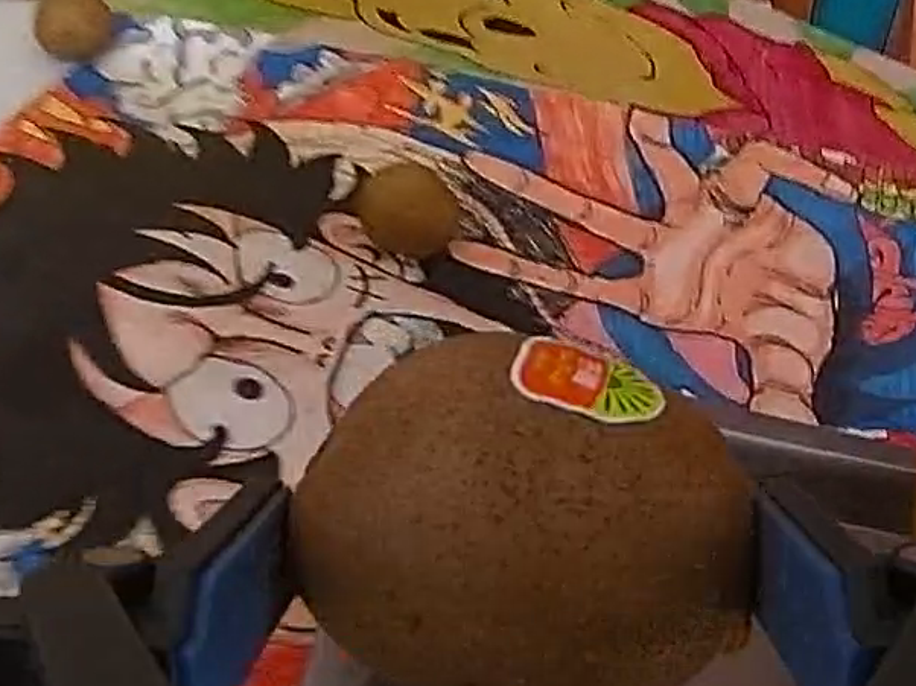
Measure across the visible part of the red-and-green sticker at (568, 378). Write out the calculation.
True size: about 1.9 cm
Endpoints: (513, 360), (664, 410)
Apparent size = sqrt((664 - 513)^2 + (410 - 360)^2) = 159 px
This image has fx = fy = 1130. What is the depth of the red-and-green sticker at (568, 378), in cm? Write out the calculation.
Depth = focal length * true size / apparent size = 1130 * 1.9 / 159 = 13.5 cm
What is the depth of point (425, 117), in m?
0.377
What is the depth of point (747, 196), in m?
0.372
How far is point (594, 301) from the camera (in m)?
0.335
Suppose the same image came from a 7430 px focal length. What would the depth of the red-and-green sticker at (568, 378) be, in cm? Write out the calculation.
Depth = focal length * true size / apparent size = 7430 * 1.9 / 159 = 88.8 cm
